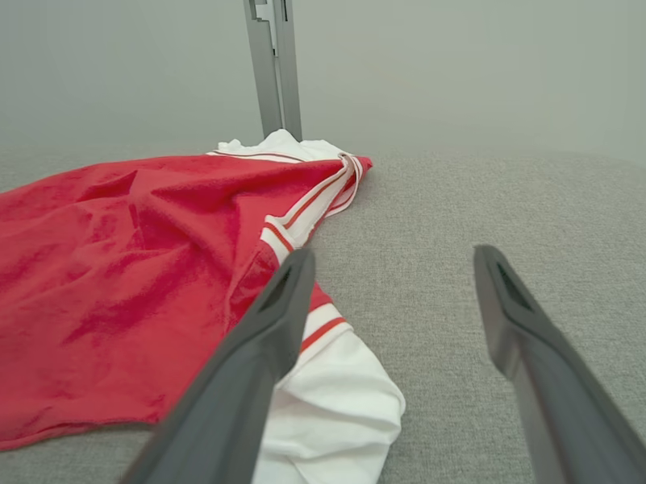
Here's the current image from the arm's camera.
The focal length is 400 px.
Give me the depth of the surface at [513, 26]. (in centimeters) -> 63.0 centimeters
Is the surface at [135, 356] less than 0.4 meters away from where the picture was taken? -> Yes
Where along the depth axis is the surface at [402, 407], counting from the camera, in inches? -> 7.1 inches
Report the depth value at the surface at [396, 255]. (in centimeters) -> 28.7 centimeters
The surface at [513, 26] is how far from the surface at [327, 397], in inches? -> 27.8 inches
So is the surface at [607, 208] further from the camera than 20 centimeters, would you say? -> Yes
